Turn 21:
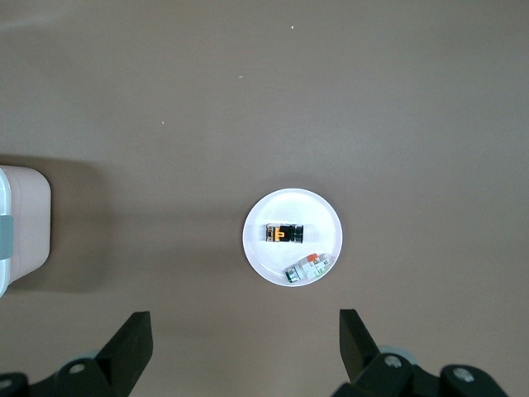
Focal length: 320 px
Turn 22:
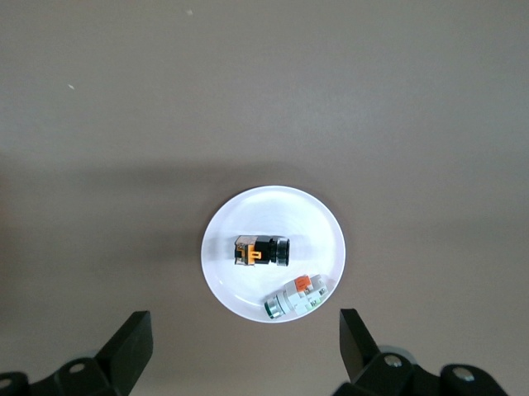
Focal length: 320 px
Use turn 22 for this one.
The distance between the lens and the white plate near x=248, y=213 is 41.2 centimetres.
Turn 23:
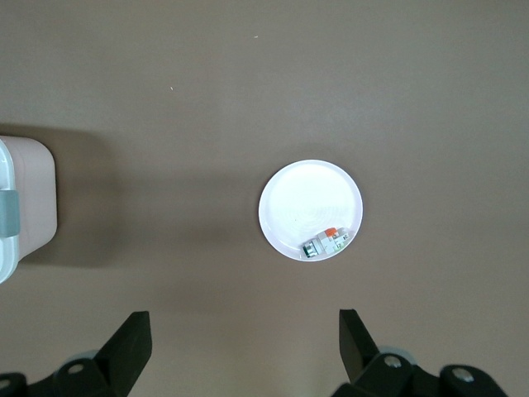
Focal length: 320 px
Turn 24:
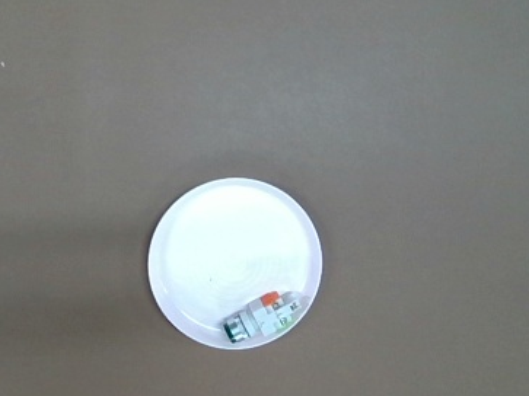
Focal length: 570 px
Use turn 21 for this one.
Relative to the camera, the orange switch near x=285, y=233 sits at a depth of 57.0 centimetres.
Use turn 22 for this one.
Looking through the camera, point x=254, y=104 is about 39.1 centimetres away.
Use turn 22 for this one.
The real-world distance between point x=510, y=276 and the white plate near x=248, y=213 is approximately 37.5 centimetres.
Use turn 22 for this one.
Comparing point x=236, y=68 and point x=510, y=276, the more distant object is point x=510, y=276.
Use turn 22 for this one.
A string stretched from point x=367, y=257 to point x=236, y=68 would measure 29.6 centimetres.
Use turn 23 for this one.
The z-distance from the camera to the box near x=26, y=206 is 48.0 centimetres.
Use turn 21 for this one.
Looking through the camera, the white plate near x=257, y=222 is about 60.4 centimetres away.
